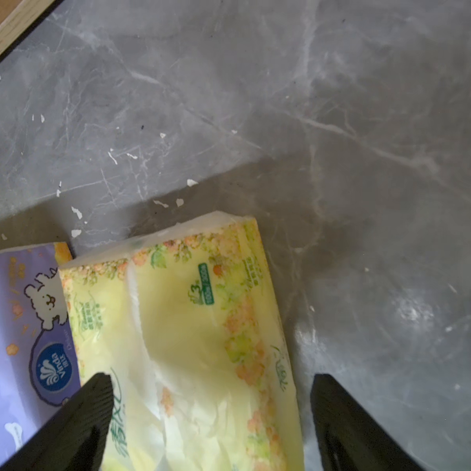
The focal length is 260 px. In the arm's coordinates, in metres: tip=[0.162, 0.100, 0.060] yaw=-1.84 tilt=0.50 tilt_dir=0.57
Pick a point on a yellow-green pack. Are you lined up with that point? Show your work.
Yellow-green pack: at (190, 326)
Spot straight below the gripper: (209, 387)
Error right in the image ≈ -0.008 m
Error up in the image ≈ 0.019 m
Image right, in the arm's axes = (cos(yaw), sin(yaw)) = (cos(-1.84), sin(-1.84)) = (-0.266, -0.964)
Image up, in the arm's axes = (-sin(yaw), cos(yaw)) = (0.964, -0.266)
Move = error right · image right + error up · image up = -0.008 · (-0.266, -0.964) + 0.019 · (0.964, -0.266) = (0.020, 0.003) m
Target = tip + move = (0.162, 0.100) + (0.020, 0.003) = (0.182, 0.103) m
Length of the move = √(0.020² + 0.003²) = 0.02022 m
Lined up (within 0.02 m)? 0.02022 ≥ 0.02, so no
